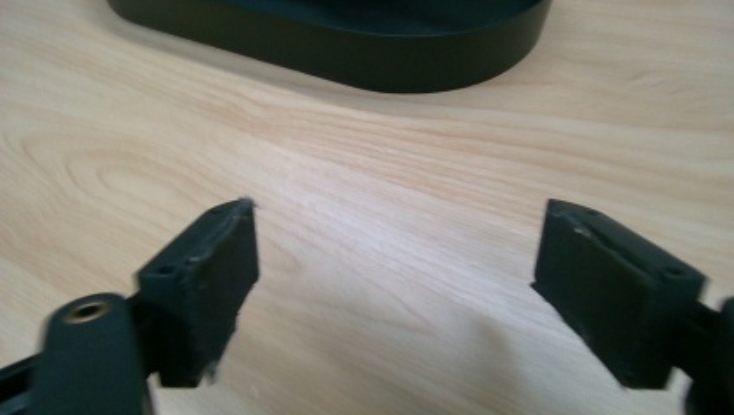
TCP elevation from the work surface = 23 mm
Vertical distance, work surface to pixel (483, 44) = 22 mm
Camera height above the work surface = 120 mm
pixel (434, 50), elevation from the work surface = 23 mm
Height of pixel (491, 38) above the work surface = 24 mm
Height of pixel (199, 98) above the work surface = 0 mm
